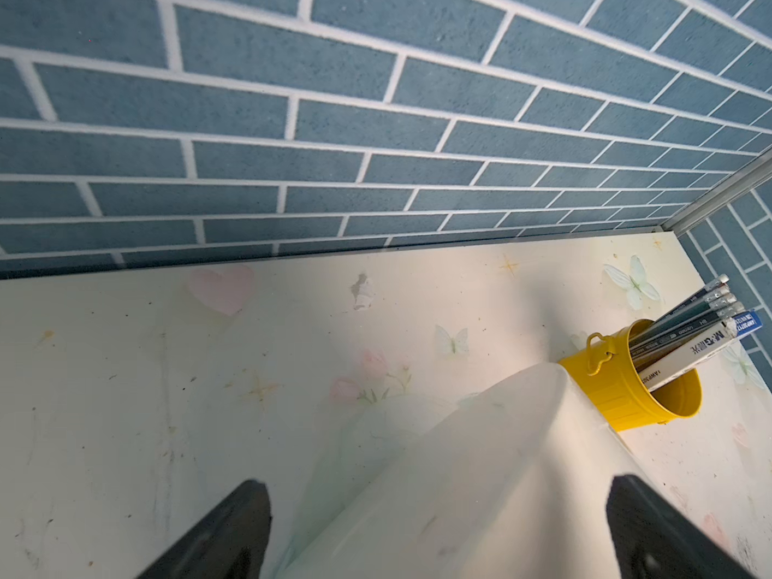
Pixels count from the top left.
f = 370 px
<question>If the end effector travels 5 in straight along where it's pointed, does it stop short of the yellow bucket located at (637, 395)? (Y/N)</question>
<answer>Y.</answer>
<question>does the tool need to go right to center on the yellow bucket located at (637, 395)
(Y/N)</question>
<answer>Y.</answer>
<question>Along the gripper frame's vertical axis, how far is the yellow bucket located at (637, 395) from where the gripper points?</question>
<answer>6.4 in down.</answer>
